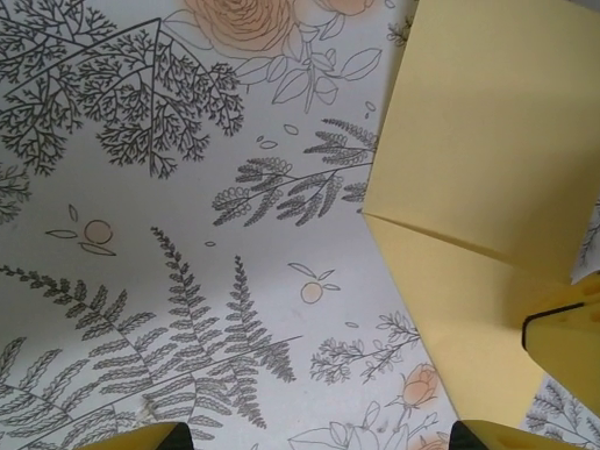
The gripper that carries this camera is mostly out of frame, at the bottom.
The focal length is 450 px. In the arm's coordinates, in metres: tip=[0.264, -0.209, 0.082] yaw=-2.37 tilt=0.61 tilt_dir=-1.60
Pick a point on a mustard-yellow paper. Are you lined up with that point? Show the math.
Mustard-yellow paper: at (515, 88)
Where the gripper would land if it went straight down: (230, 371)
Offset right in the picture: about 0.126 m
Offset up in the picture: about 0.109 m
Picture right, in the arm's axes = (cos(yaw), sin(yaw)) = (cos(-2.37), sin(-2.37)) = (-0.717, -0.697)
Picture up, in the arm's axes = (-sin(yaw), cos(yaw)) = (0.697, -0.717)
Move = offset right * picture right + offset up * picture up = 0.126 * (-0.717, -0.697) + 0.109 * (0.697, -0.717) = (-0.014, -0.166) m
Target = tip + move = (0.264, -0.209) + (-0.014, -0.166) = (0.250, -0.375) m
Length of the move = sqrt((-0.014)^2 + (-0.166)^2) = 0.167 m
Lined up (within 0.02 m)? 0.167 >= 0.02, so no
